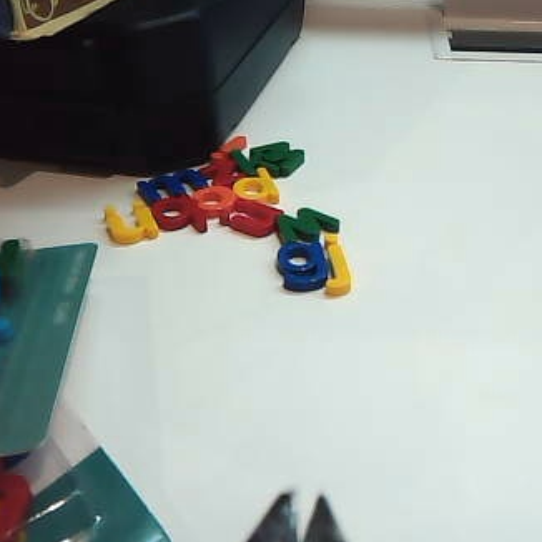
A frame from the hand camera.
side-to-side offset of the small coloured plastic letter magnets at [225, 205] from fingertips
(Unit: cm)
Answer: About 7.0 centimeters left, I think.
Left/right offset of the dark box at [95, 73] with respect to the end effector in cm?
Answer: About 13.4 centimeters left.
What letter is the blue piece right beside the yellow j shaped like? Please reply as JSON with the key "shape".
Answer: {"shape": "letter g"}
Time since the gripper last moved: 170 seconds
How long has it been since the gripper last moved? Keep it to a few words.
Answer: 170 seconds
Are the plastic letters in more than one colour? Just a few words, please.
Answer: Yes, several colours.
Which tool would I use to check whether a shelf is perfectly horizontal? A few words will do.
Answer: A spirit level
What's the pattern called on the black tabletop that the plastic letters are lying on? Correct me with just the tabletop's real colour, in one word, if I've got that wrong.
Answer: White
